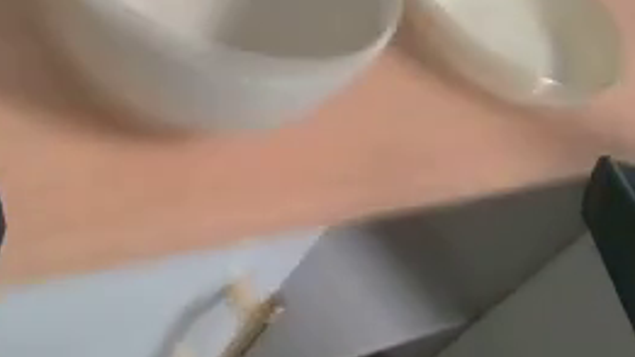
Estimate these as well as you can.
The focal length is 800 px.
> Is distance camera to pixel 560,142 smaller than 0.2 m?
No
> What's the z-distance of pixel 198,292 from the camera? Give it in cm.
34.4
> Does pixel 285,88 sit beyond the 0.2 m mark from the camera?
Yes
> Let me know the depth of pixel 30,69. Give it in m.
0.267
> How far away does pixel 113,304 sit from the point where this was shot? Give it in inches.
12.2
